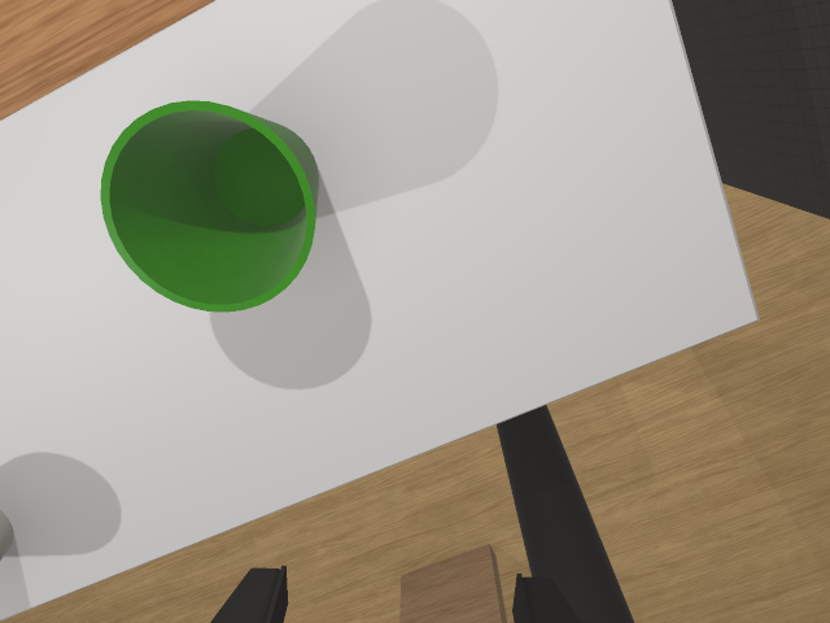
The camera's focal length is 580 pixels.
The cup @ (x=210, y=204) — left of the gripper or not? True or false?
true

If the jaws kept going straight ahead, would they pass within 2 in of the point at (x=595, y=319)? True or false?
false

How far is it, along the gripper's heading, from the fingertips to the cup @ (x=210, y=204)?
Depth-wise, along the approach, the cup @ (x=210, y=204) lies in front of the fingers by 16.9 cm.

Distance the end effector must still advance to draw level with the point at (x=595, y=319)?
The approach-axis offset between the TCP and the point at (x=595, y=319) is 18.6 cm.

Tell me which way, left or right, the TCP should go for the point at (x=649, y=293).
For alignment with the point at (x=649, y=293), the direction of travel is right.

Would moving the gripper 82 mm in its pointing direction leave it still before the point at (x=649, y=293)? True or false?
true

